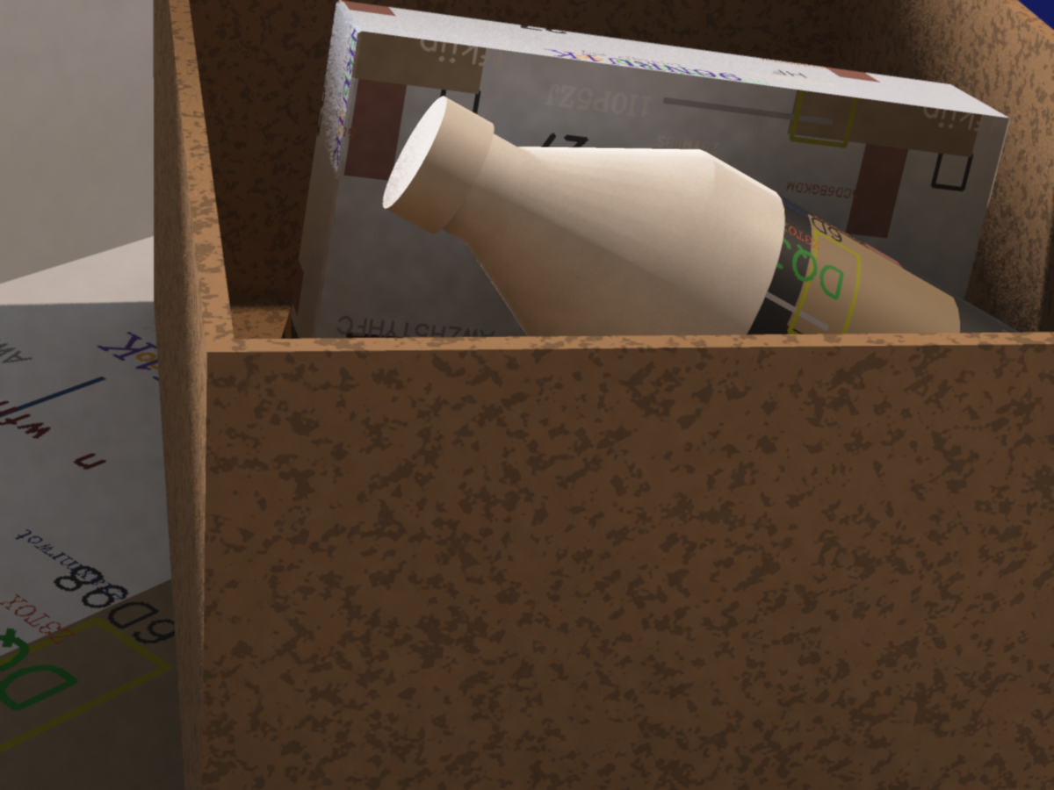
1. Depth of the spot at pixel 553,208 from the viewer? (Unit: centimeters)
50.3
2. Which object has the greater depth, the spot at pixel 350,18 or the spot at pixel 155,154?
spot at pixel 155,154
3. Is the spot at pixel 378,618 nearer than 60cm to the camera or not?
Yes
4. the spot at pixel 966,589 vs the spot at pixel 814,203, which is further away
spot at pixel 814,203
5. How far from the camera would you say the spot at pixel 549,329 is? (Unit: centimeters)
51.3
6. need distance the spot at pixel 378,618 to the spot at pixel 350,18
(Unit: centimeters)
18.3
